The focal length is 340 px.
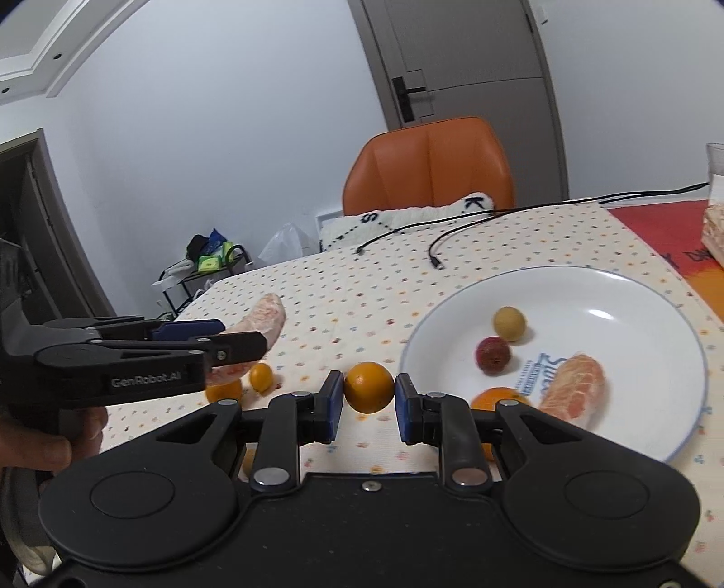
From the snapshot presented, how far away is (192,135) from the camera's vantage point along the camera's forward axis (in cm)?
160.2

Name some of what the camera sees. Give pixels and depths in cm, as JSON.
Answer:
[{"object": "dark red fruit", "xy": [492, 355], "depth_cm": 21.9}, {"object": "white plate", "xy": [634, 294], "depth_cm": 20.2}, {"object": "yellow-green fruit", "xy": [509, 324], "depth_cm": 23.7}]

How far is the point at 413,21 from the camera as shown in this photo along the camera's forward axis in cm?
120.3

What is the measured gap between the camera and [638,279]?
0.263 metres

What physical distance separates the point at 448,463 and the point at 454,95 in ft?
5.603

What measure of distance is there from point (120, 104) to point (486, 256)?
2.443 metres

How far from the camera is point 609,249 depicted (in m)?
0.328

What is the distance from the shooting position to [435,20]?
118.5 centimetres

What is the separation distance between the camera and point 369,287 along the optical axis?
1.346 ft

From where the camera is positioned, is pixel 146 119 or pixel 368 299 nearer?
pixel 368 299

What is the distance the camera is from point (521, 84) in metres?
1.295

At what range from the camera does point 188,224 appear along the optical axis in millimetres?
1897

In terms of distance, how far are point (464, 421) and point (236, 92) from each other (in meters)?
1.951

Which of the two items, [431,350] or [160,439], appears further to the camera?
[431,350]

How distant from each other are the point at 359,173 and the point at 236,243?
1300 mm

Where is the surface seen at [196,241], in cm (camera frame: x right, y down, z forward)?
(-104.8, -34.1, 180.7)

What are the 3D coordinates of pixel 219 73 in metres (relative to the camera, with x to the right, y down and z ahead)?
(-0.839, -1.237, 1.409)

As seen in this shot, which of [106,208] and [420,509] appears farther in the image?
[106,208]
